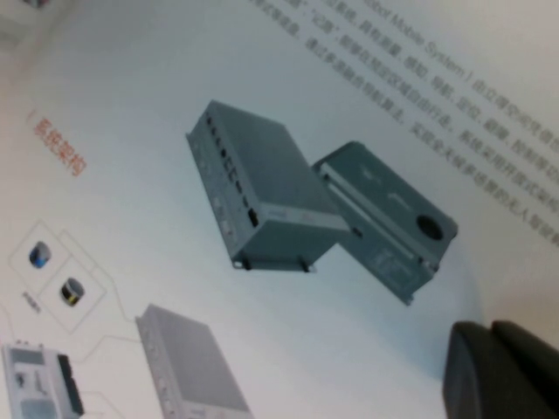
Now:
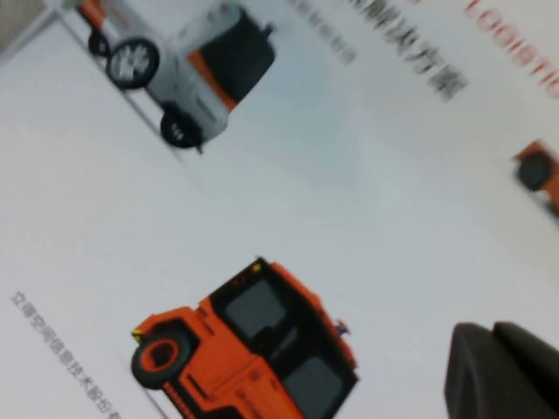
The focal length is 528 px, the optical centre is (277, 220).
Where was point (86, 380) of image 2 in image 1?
out of view
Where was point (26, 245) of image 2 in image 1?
out of view
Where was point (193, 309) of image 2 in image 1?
out of view
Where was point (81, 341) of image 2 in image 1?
out of view
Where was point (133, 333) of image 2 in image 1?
out of view
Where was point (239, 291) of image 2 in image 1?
out of view
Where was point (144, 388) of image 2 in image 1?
out of view
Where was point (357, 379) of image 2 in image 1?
out of view
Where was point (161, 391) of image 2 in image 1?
out of view
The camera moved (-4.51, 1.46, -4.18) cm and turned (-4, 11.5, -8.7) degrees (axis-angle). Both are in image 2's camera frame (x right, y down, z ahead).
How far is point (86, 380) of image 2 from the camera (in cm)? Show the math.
Same point in image 1: out of view, so can't triangulate
Estimated depth ≈ 18.0 cm
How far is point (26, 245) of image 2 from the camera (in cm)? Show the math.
Same point in image 1: out of view, so can't triangulate
Estimated depth ≈ 18.6 cm
